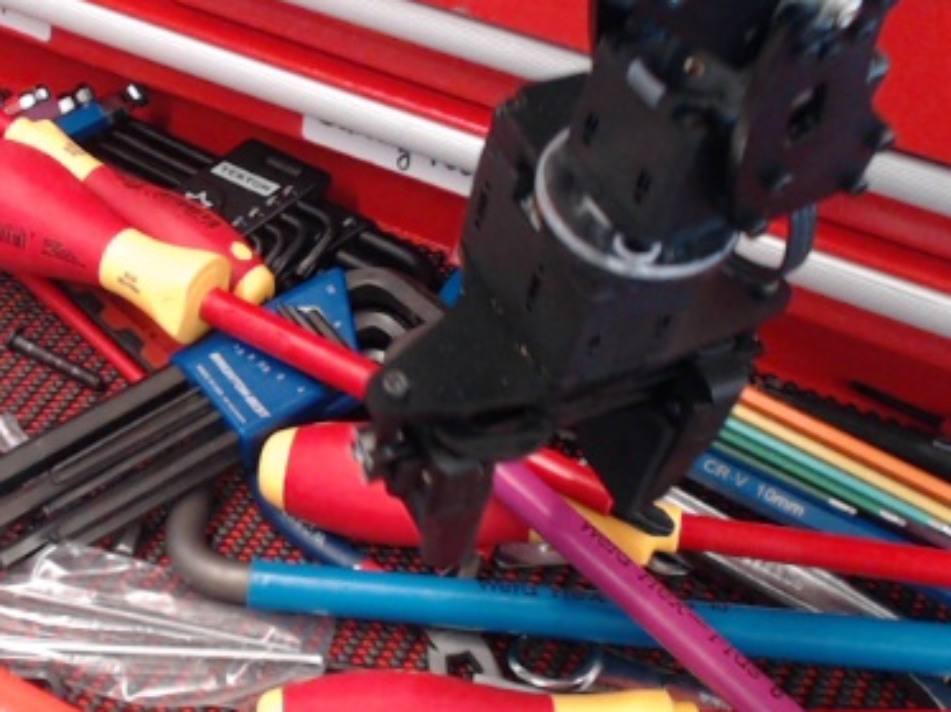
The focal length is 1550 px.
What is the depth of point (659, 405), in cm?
36.1
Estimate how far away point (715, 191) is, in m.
0.275
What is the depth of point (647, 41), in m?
0.269
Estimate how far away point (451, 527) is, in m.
0.343
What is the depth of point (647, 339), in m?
0.316
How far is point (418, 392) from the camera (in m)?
0.316
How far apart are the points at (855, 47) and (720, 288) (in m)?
0.102
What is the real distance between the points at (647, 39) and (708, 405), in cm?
10.7
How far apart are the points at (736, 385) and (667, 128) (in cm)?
10.0
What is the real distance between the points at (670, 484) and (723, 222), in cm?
10.6
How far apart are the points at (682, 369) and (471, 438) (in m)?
0.054
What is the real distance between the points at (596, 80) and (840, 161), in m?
0.046
